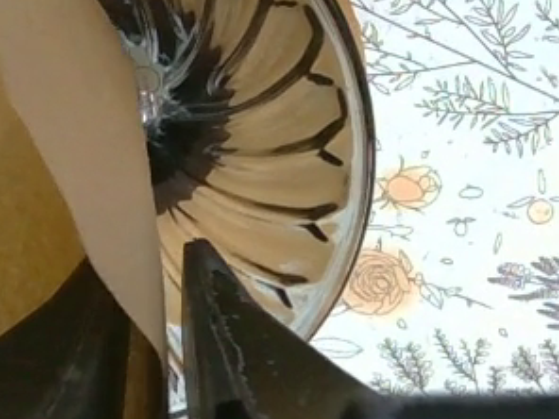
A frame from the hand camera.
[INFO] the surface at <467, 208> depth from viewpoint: 311 mm
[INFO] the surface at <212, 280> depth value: 117 mm
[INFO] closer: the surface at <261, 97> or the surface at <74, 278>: The surface at <74, 278>
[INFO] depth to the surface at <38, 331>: 95 mm
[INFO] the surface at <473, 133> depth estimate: 302 mm
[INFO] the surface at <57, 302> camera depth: 105 mm
